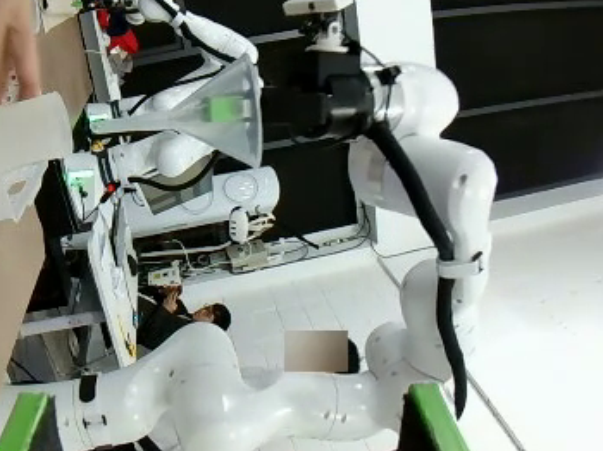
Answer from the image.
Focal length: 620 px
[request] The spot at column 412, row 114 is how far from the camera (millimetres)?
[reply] approx. 680 mm
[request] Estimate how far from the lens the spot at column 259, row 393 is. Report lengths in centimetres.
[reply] approx. 84.8 cm
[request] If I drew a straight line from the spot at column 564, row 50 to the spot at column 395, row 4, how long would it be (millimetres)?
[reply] approx. 1898 mm
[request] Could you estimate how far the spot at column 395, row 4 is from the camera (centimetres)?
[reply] approx. 459.4 cm
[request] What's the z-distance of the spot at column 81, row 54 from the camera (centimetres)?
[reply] approx. 251.9 cm
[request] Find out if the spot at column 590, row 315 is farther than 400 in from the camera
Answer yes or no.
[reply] no
